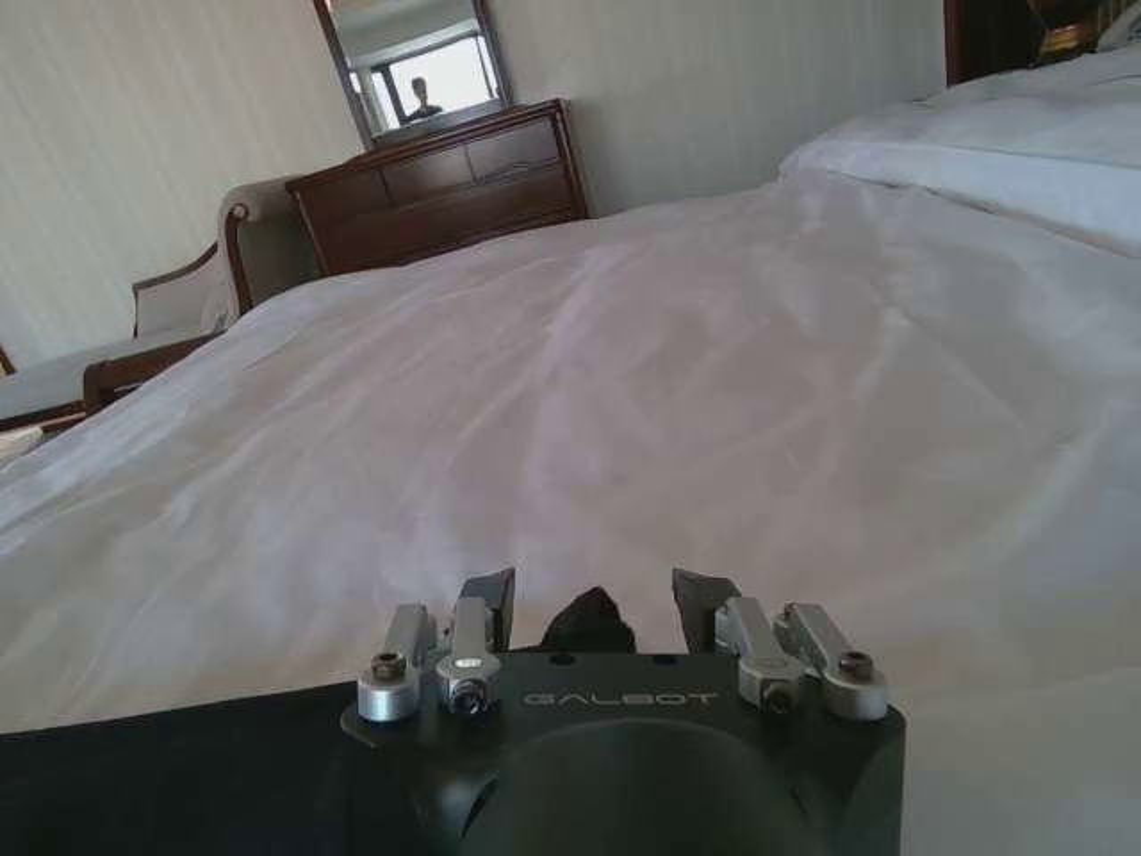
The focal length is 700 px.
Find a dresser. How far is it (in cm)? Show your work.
Pixel: (482, 179)
Opposite edges: (307, 224), (573, 156)
Apparent size = sqrt((573 - 307)**2 + (224 - 156)**2) = 275 px
Real size ~ 112.9 cm
Depth = focal length * real size / apparent size = 700 * 112.9 / 275 = 287.4 cm
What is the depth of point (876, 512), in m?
0.288
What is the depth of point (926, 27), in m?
2.816
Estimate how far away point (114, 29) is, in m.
3.057
